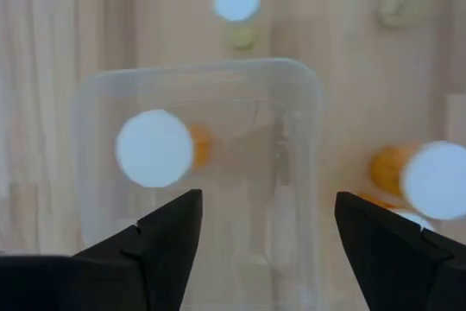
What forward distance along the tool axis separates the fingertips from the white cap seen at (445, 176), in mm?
About 52 mm.

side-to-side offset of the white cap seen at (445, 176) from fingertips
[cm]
10.4 cm right.

